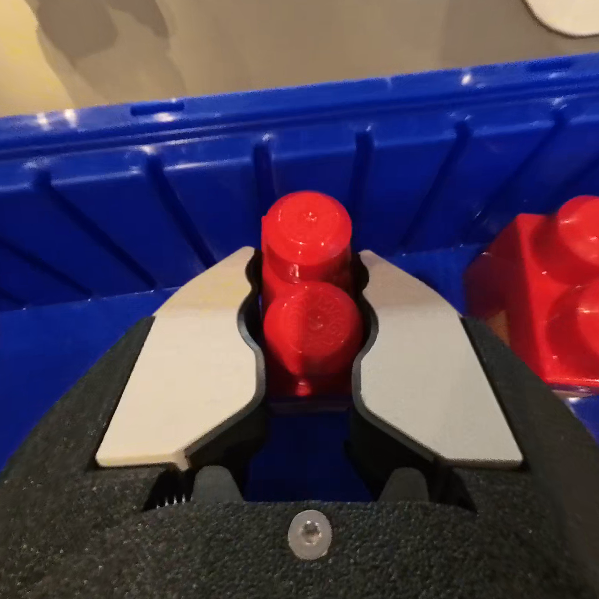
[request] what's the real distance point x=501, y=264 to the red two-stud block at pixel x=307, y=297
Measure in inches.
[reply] 3.8 in
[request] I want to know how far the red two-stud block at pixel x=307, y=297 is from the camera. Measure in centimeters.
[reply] 9.9 cm
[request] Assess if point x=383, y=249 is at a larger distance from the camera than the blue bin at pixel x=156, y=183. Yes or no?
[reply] yes
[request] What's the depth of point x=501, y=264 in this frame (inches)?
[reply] 5.8 in
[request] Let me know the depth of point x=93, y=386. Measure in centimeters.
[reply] 7.6 cm
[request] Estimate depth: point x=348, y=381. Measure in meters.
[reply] 0.107 m
